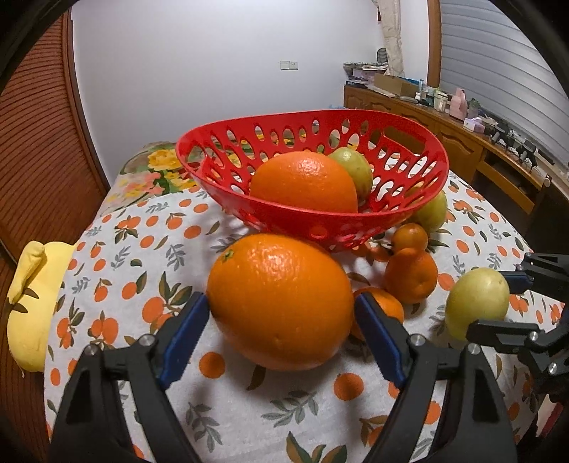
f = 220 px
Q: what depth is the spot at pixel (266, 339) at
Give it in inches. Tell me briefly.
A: 3.4 inches from the camera.
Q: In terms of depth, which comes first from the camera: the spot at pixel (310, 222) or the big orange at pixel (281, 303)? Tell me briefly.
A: The closer one is the big orange at pixel (281, 303).
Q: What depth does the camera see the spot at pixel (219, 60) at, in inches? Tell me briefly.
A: It's about 53.9 inches away.
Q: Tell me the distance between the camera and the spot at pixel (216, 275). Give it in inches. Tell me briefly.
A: It's 4.0 inches away.
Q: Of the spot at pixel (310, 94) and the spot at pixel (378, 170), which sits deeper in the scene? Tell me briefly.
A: Farther: the spot at pixel (310, 94)
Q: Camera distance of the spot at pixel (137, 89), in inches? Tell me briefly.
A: I'd estimate 49.9 inches.
